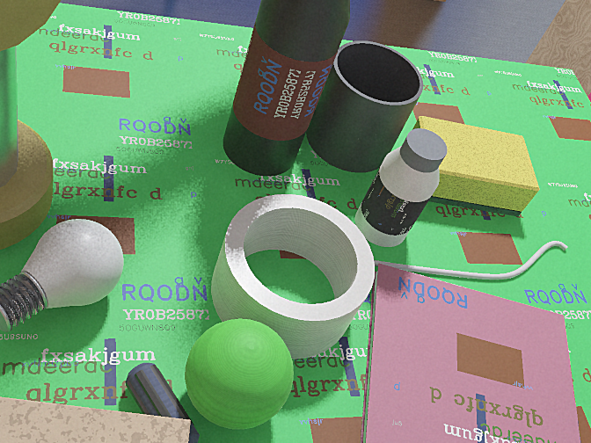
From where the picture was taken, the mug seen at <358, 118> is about 0.56m away.
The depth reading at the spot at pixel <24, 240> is 0.48m.
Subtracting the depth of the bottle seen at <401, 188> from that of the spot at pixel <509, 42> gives 1.90m.
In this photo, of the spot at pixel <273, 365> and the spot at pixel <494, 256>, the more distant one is the spot at pixel <494, 256>.
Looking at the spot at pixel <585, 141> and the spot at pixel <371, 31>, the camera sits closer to the spot at pixel <585, 141>.
